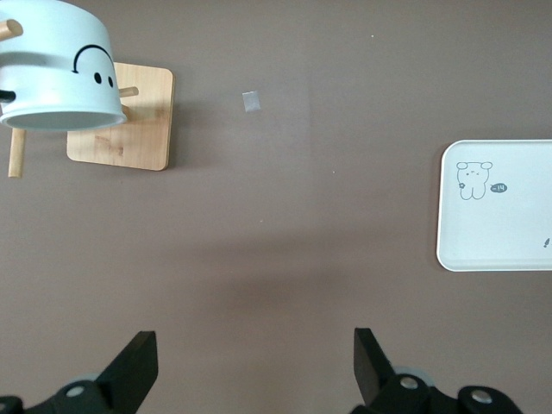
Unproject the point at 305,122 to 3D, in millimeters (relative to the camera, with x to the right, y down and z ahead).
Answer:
(43, -143, 538)

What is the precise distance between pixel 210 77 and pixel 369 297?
452 mm

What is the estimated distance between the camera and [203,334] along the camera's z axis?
23.04 inches

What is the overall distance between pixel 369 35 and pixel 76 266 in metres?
0.62

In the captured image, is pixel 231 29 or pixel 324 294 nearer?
pixel 231 29

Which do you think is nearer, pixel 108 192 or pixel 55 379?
pixel 108 192

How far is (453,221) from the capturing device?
55.8 centimetres

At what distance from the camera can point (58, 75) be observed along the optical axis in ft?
0.84

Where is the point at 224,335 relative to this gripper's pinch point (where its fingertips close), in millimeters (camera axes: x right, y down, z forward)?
(-85, 158, 422)

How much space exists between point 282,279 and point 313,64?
0.35 meters

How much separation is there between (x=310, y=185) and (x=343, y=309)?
224 millimetres

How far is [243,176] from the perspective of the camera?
1.801ft

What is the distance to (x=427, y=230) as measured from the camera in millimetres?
563

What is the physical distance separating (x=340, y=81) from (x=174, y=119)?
0.27 meters

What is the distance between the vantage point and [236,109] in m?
0.54

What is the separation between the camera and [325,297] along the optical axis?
1.892 feet

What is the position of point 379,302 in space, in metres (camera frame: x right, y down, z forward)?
(0.175, 0.159, 0.578)

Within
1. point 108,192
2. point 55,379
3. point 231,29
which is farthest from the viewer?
point 55,379

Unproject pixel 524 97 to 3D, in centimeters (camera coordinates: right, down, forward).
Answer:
(39.7, -18.3, 53.4)

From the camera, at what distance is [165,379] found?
1.956 ft

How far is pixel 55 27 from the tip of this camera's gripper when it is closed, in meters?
0.28

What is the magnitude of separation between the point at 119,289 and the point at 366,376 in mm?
549

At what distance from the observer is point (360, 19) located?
0.52 metres

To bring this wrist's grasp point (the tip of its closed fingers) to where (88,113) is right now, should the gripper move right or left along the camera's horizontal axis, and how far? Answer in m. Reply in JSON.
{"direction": "left", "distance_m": 0.167}

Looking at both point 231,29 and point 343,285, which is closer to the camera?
point 231,29

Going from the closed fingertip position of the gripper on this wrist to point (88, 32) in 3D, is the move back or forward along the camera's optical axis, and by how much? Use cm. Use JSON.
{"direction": "forward", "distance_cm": 10.9}

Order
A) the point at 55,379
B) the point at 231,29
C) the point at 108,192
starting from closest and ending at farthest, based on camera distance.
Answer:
the point at 231,29 < the point at 108,192 < the point at 55,379
